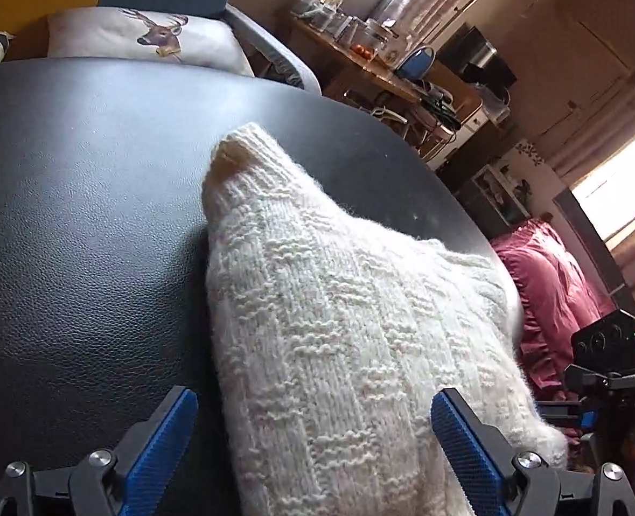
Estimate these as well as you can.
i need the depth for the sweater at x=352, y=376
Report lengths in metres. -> 0.113
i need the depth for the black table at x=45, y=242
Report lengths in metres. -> 0.146
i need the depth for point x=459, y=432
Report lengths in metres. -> 0.086
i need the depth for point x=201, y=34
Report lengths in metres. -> 0.623
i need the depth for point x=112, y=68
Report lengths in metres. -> 0.281
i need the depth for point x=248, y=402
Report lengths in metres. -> 0.112
